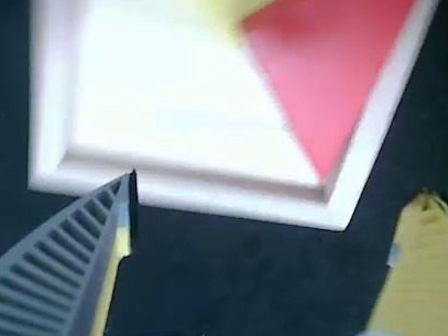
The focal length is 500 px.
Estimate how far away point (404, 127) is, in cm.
18.1
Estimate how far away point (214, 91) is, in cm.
17.6
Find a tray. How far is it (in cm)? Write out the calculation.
Position in the image: (47, 75)
Endpoints: (32, 2), (417, 54)
Size in the image = sqrt((417 - 32)^2 + (54 - 2)^2) = 388 px
Physical size ≈ 12.7 cm
Distance from the camera = focal length * physical size / size in the image = 500 * 12.7 / 388 = 16.4 cm
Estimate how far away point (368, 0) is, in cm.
15.9
